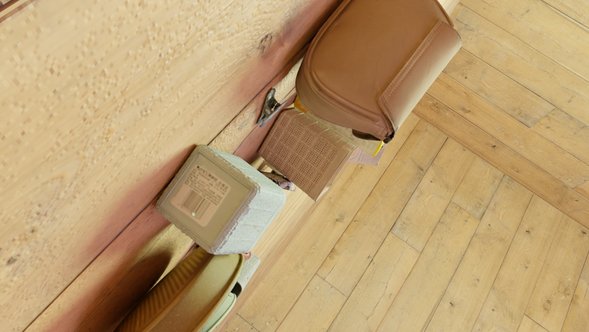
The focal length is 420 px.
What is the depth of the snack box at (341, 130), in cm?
62.2
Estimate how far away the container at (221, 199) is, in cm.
43.9
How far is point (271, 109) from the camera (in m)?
0.49
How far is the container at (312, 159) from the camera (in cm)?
61.8
